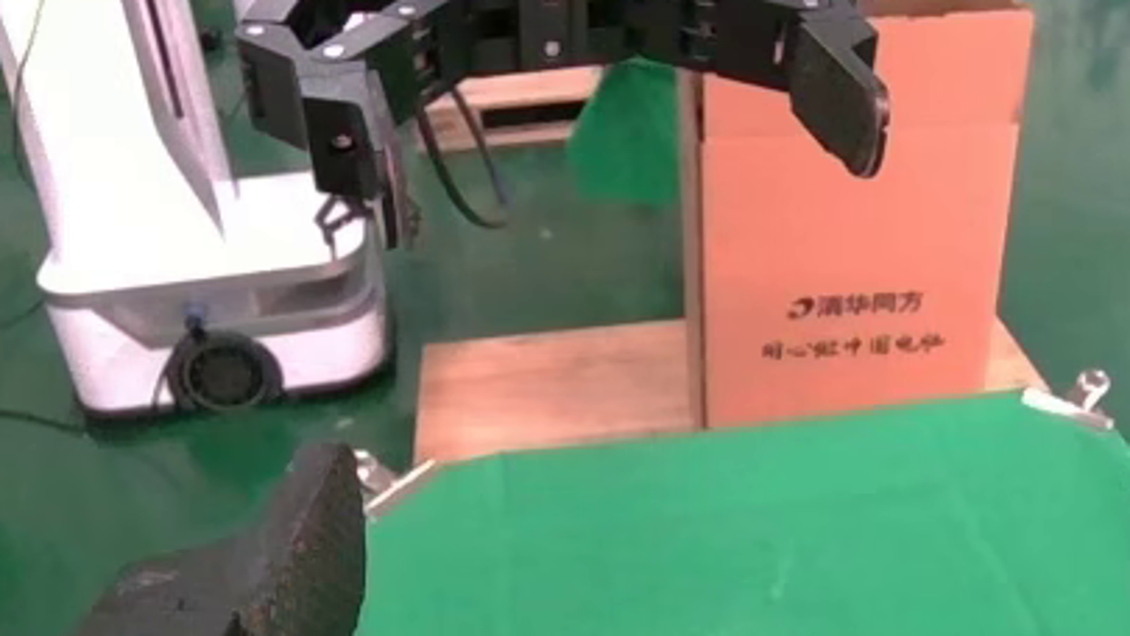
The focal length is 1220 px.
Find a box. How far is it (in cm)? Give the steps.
Location: (841, 263)
Endpoints: (684, 193), (1010, 182)
Apparent size = sqrt((1010 - 684)**2 + (193 - 182)**2) = 326 px
Real size ~ 38.8 cm
Distance from the camera = focal length * real size / apparent size = 1220 * 38.8 / 326 = 145.2 cm
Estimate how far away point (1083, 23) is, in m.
3.290
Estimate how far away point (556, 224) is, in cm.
261.2
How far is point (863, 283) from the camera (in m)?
1.512
